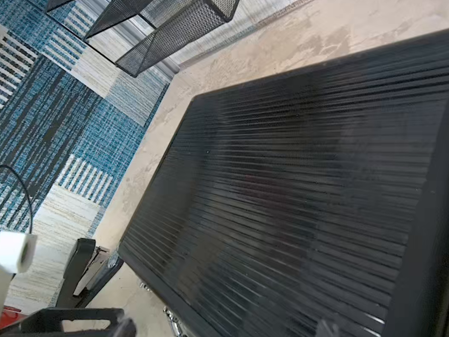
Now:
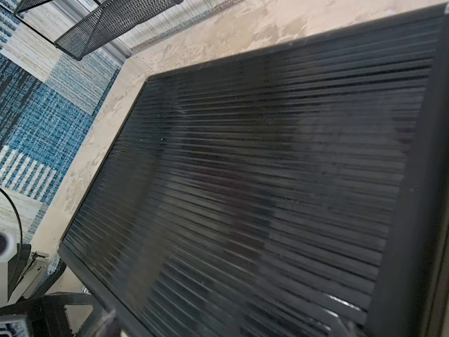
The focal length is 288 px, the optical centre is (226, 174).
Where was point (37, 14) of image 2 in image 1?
[100, 38]
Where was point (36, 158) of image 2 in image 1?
[96, 165]
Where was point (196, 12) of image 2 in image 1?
[241, 28]
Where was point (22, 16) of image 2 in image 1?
[88, 41]
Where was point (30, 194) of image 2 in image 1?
[91, 198]
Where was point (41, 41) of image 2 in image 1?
[103, 62]
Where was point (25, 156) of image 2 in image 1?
[87, 163]
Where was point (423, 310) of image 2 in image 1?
moved
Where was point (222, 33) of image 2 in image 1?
[267, 46]
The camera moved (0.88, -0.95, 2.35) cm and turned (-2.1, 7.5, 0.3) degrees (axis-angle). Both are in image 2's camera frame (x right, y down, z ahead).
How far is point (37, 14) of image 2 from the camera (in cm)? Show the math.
In image 1: (100, 38)
Lens distortion: small, but non-square pixels can throw off triangulation
Estimated depth ≈ 59.3 cm
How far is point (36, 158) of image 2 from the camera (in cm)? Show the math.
In image 1: (96, 165)
Lens distortion: small
Corrected for the turn = (96, 165) rotated by (2.1, -7.5, -0.3) degrees = (47, 154)
Shift in x = 47 - 36 = 11 px
Pixels from centre = 47 - 226 = -179 px
Depth = (focal length × move right - pixels from centre × move ahead) / shift = (288 × 0.88 - (-179) × 2.35) / 11 = (253.44 - (-420.65)) / 11 = 674.09 / 11 = 61.3 cm
